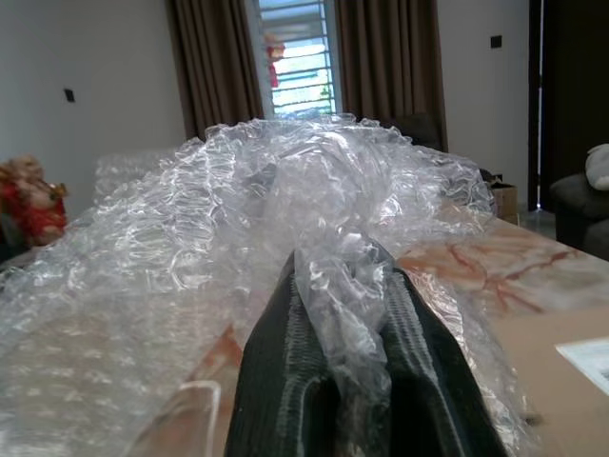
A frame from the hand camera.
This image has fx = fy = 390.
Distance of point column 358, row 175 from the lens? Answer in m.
0.109 m
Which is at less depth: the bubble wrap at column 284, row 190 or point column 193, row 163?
The bubble wrap at column 284, row 190
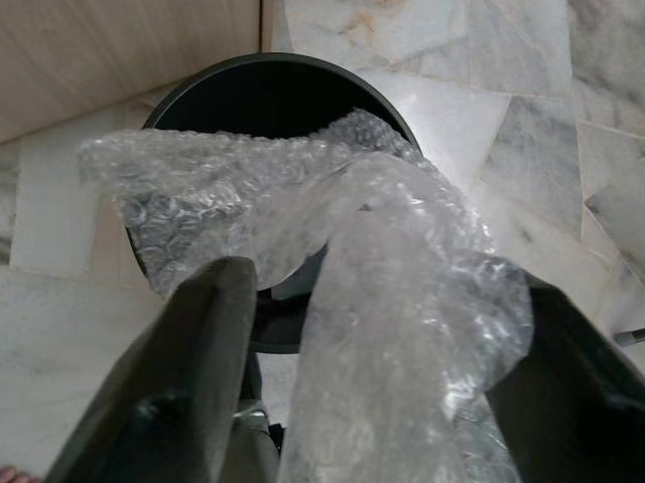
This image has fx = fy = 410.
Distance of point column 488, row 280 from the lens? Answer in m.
0.078 m
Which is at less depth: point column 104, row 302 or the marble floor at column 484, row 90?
Point column 104, row 302
